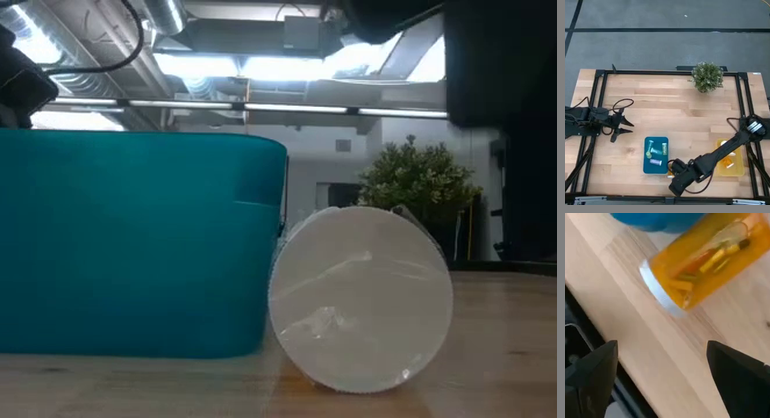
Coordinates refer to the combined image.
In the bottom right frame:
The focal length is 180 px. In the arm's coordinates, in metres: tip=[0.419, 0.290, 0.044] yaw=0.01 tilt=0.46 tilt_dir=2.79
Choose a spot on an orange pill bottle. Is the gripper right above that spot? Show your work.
Orange pill bottle: pixel (711, 255)
Where the gripper would land: (684, 328)
Offset right in the picture ≈ 0.021 m
Offset up in the picture ≈ 0.053 m
Picture right, in the arm's axes = (cos(yaw), sin(yaw)) = (cos(0.01), sin(0.01)) = (1.000, 0.010)
Picture up, in the arm's axes = (-sin(yaw), cos(yaw)) = (-0.010, 1.000)
Move = offset right × picture right + offset up × picture up = 0.021 × (1.000, 0.010) + 0.053 × (-0.010, 1.000) = (0.020, 0.053) m
New position = tip + move = (0.419, 0.290) + (0.020, 0.053) = (0.439, 0.343) m
Distance to move = √(0.020² + 0.053²) = 0.057 m
Lined up (within 0.02 m)? 0.057 ≥ 0.02, so no
